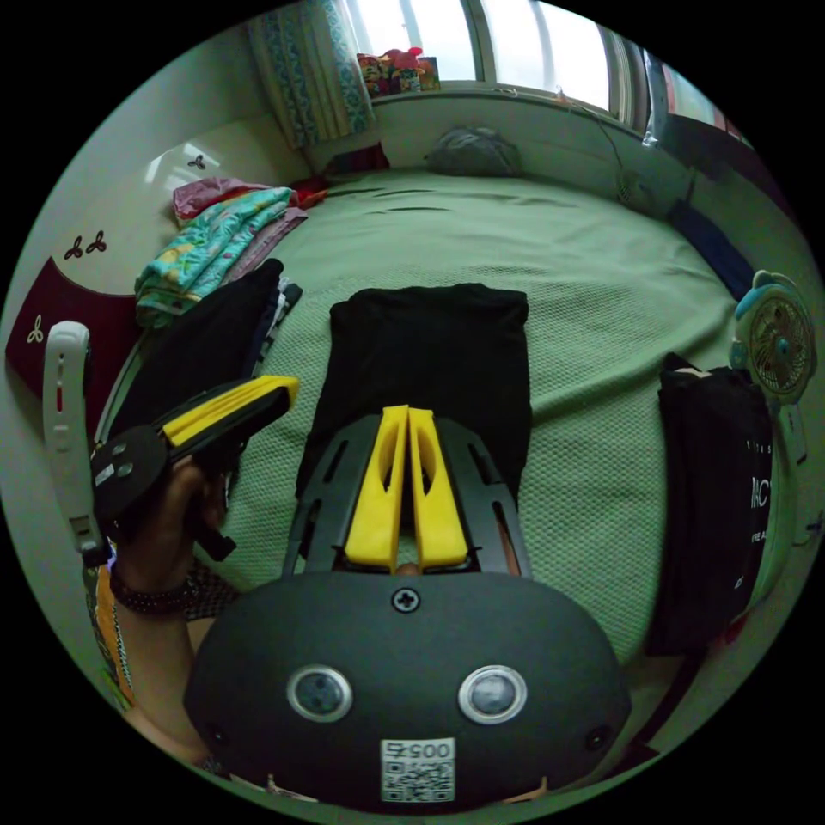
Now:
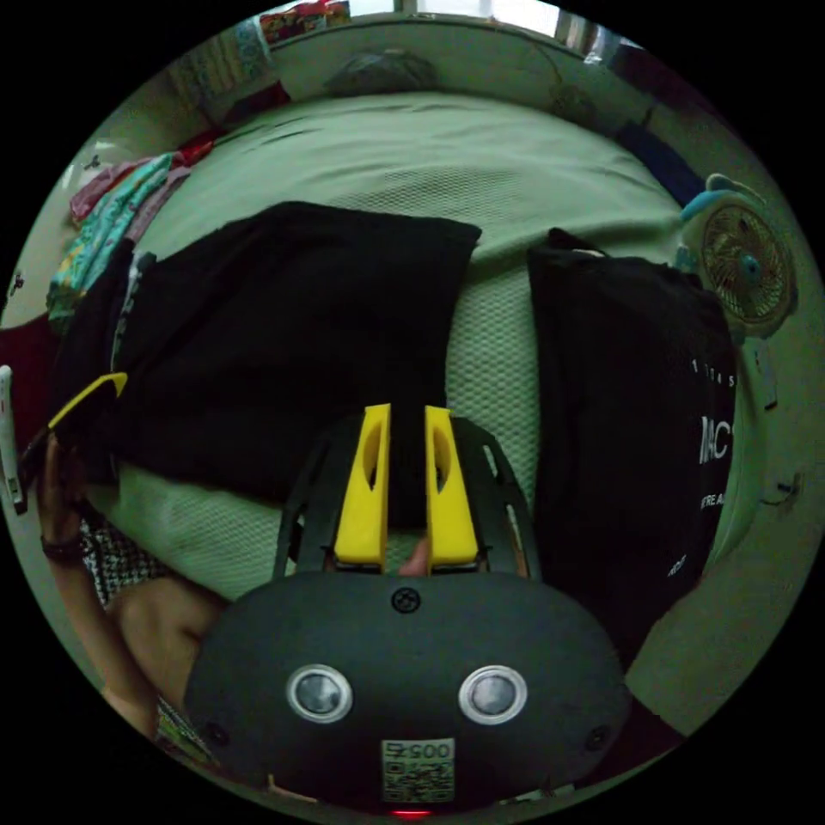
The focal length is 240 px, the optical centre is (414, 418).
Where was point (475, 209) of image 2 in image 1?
[613, 326]
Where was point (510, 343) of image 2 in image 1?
[651, 437]
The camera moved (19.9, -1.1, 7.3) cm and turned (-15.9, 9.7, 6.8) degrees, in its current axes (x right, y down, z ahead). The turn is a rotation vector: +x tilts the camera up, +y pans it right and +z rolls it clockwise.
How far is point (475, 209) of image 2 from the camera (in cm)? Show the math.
Same point in image 1: (613, 326)
Lens distortion: too large to triangulate
Depth: about 25.1 cm
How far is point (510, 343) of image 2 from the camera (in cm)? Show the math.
Same point in image 1: (651, 437)
Lens distortion: too large to triangulate
Depth: about 21.8 cm
